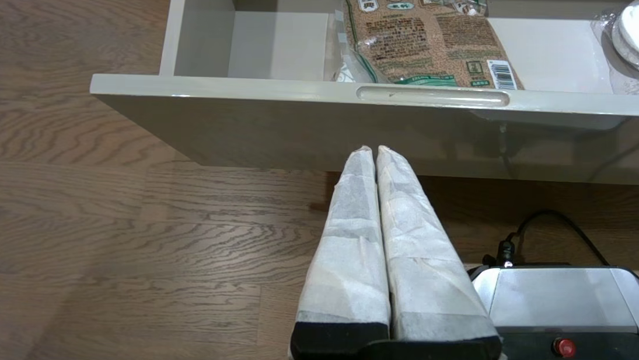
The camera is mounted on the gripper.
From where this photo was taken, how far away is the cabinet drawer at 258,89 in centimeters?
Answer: About 31.8 centimetres.
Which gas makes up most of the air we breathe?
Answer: Nitrogen
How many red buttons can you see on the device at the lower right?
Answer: There is one red button.
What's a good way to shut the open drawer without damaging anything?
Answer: Push its front gently and evenly.
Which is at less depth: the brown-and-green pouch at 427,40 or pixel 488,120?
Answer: Pixel 488,120.
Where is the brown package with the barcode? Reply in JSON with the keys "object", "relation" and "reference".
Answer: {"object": "brown package", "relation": "in", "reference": "drawer"}
